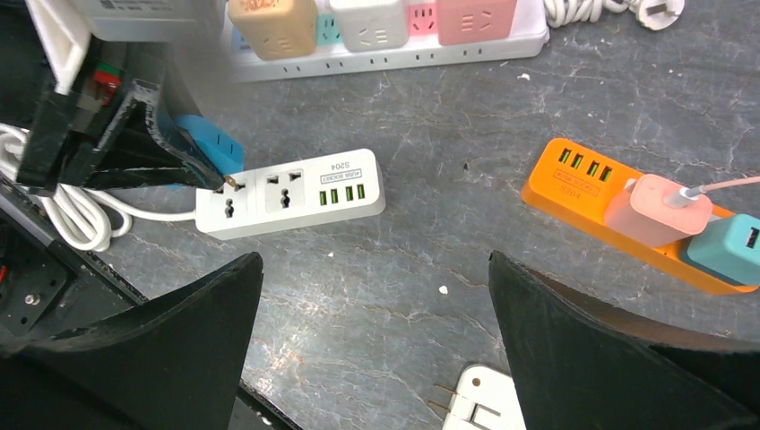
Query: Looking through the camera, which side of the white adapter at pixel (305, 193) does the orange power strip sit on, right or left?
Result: right
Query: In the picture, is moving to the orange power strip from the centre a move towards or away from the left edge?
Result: away from
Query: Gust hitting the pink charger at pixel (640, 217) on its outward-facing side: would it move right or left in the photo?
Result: left
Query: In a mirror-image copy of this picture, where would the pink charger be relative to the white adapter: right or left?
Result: left
